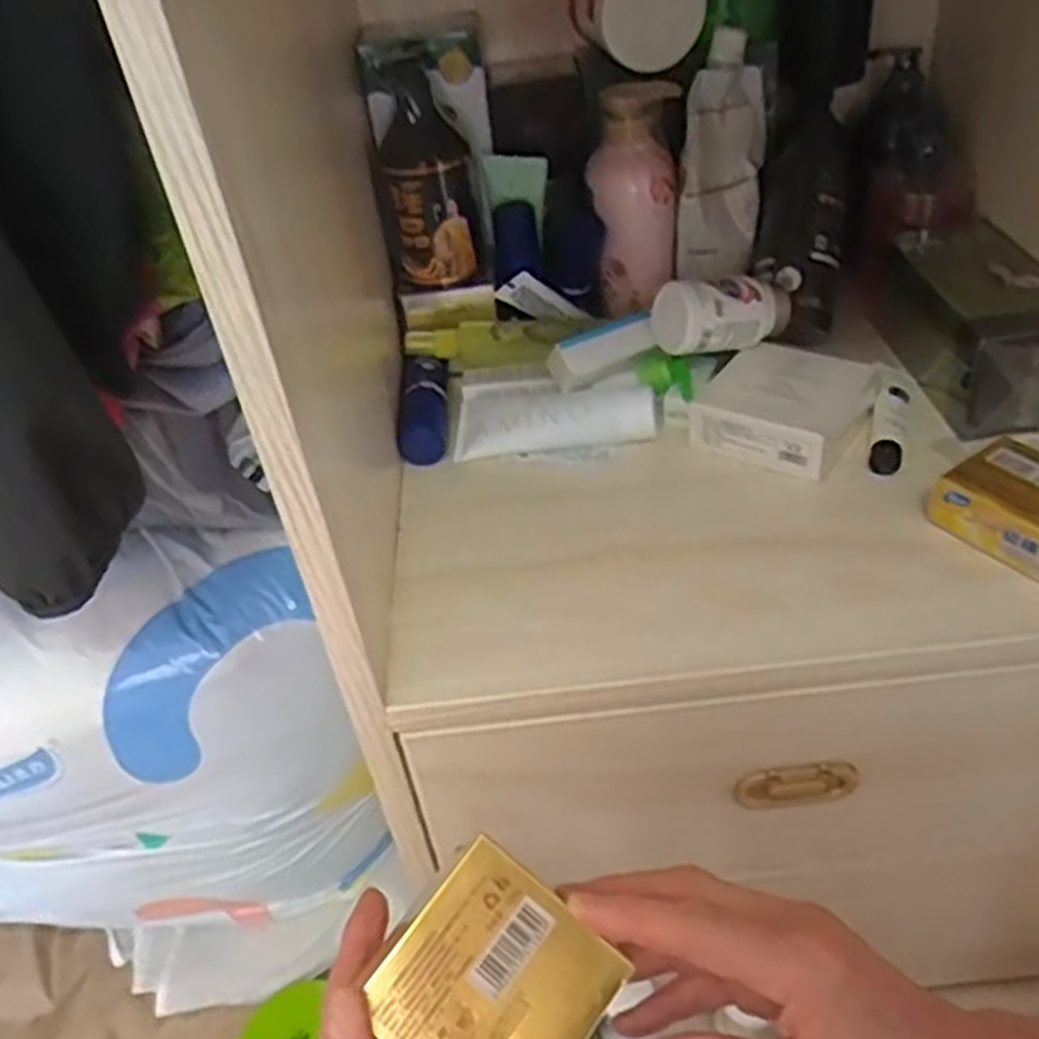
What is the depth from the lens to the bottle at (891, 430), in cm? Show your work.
Edges: (893, 384), (883, 476)
Real size across the line of sight ≈ 6.2 cm
Apparent size = √((893 − 883)² + (476 − 384)²) = 93 px
Focal length ≈ 940 px
Distance from the camera = focal length × real size ÷ apparent size = 940 × 6.2 ÷ 93 = 62.7 cm
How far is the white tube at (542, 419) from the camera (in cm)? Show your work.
Edges: (457, 429), (655, 407)
Real size across the line of sight ≈ 14.4 cm
Apparent size = √((655 − 457)² + (429 − 407)²) = 199 px
Distance from the camera = focal length × real size ÷ apparent size = 940 × 14.4 ÷ 199 = 68.0 cm
